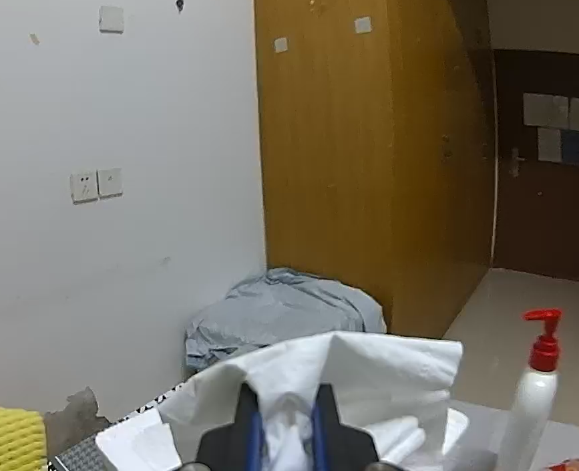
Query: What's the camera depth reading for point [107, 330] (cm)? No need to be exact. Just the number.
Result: 118
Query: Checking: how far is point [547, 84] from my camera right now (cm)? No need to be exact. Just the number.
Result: 296
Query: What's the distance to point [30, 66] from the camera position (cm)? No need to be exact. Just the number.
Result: 90
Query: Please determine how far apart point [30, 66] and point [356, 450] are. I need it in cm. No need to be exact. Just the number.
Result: 122
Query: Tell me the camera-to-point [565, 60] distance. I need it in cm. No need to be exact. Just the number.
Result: 279
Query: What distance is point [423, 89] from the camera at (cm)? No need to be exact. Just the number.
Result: 161
